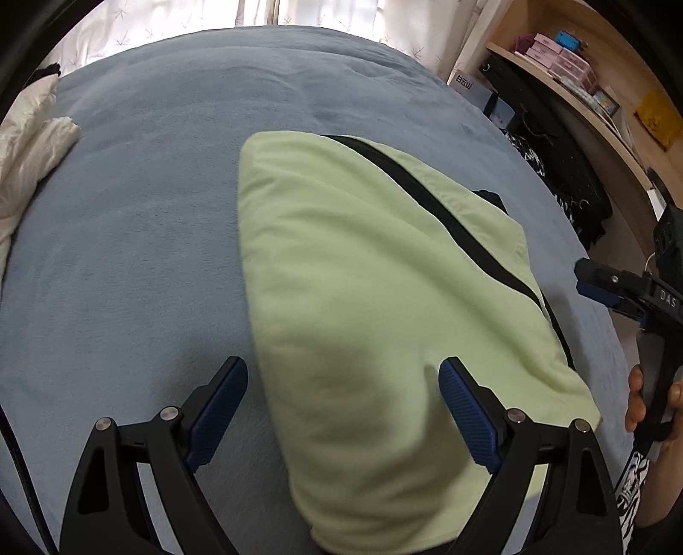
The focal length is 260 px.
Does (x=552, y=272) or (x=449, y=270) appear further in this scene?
(x=552, y=272)

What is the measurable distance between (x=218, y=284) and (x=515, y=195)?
411 mm

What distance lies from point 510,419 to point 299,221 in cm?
12.5

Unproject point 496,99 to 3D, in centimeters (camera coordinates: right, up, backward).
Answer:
(60.8, 73.2, -67.8)

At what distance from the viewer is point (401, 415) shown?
10.2cm

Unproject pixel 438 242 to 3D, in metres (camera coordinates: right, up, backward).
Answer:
(0.062, 0.029, -0.156)

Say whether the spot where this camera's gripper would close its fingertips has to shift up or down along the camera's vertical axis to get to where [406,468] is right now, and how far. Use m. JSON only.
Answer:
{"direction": "down", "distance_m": 0.044}

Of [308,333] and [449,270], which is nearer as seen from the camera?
[308,333]

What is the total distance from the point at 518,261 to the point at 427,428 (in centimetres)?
17.5

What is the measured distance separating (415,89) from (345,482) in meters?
0.624

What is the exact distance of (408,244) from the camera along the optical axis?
5.60 inches

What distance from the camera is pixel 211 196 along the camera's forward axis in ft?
0.567

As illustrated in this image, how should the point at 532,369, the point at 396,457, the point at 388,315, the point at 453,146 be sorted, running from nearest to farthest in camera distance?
the point at 396,457 < the point at 388,315 < the point at 532,369 < the point at 453,146

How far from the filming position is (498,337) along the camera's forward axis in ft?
0.482

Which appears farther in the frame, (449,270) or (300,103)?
(300,103)

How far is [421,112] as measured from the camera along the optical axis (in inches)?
14.29

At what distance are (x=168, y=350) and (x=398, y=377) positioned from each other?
11.9 centimetres

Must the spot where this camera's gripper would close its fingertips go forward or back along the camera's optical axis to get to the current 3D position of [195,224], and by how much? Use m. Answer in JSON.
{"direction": "forward", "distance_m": 0.029}

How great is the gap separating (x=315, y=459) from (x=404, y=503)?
4.6 centimetres

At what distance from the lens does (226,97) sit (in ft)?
0.806

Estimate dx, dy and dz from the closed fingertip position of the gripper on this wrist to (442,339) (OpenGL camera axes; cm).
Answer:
(5.5, 0.8, 0.0)

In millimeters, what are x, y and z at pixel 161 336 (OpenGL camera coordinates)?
(-99, -27, -120)

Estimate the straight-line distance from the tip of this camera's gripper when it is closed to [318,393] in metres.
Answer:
0.031

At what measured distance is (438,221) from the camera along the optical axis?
0.168 metres

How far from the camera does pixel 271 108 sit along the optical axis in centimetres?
25.2

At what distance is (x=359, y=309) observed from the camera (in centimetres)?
11.8

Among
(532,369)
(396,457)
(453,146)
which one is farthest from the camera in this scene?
(453,146)
